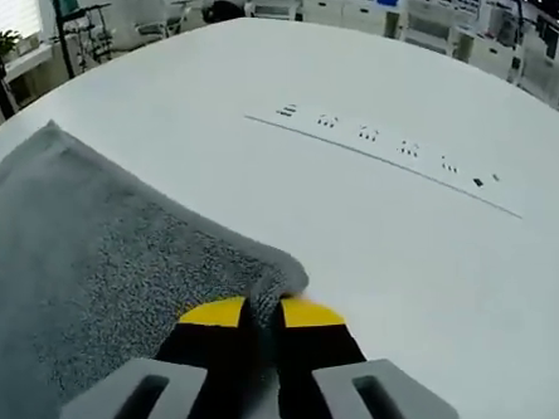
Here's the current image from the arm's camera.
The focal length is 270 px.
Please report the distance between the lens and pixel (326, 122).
247 millimeters
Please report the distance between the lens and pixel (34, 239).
132 millimeters
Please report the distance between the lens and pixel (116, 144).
220 millimeters
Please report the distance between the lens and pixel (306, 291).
135 millimeters
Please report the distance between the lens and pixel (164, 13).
2241 millimeters
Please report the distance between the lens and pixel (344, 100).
284 millimeters
